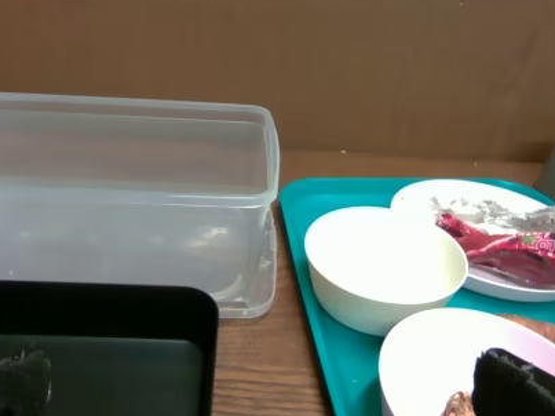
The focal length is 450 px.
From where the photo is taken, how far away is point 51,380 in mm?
269

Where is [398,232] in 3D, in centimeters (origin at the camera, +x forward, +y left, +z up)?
(37.6, -10.0, -2.0)

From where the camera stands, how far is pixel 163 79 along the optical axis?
56.9 cm

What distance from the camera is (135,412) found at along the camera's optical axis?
0.840ft

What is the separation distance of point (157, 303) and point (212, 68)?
36.3 centimetres

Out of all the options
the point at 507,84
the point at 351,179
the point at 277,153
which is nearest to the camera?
the point at 277,153

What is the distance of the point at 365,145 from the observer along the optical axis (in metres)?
0.620

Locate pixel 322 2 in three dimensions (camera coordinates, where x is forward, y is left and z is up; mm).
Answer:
(522, -53, 240)

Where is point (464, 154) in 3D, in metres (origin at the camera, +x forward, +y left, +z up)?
(0.630, -0.261, 0.074)

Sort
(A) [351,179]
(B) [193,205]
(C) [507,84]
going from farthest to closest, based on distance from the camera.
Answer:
(C) [507,84], (A) [351,179], (B) [193,205]

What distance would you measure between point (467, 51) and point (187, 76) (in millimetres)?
349

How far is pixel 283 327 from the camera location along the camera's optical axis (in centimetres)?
32.9

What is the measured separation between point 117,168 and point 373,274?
27.0 centimetres

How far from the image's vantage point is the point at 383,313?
0.294 meters

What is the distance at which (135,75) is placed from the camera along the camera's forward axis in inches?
22.34

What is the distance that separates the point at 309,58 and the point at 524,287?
0.354 metres

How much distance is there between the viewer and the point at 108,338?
30.0 cm

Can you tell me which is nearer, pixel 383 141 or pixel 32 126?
pixel 32 126

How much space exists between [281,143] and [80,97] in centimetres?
27.9

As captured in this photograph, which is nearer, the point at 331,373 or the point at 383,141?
the point at 331,373

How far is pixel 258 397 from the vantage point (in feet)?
0.907

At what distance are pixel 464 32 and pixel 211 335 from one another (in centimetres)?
47.3

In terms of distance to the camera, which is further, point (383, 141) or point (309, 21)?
point (383, 141)
